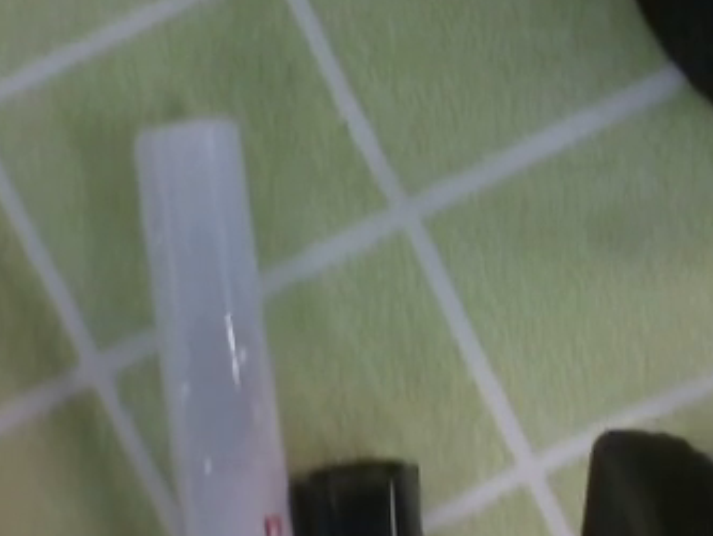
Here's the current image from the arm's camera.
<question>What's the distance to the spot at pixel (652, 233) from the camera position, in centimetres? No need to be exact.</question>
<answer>18</answer>
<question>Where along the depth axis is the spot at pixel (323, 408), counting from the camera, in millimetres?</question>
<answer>179</answer>
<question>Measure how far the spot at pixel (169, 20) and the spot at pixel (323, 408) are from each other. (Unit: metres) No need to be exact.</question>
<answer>0.06</answer>
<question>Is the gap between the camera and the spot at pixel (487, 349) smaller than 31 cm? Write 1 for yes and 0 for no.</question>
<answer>1</answer>
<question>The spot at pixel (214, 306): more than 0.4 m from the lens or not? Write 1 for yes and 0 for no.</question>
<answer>0</answer>
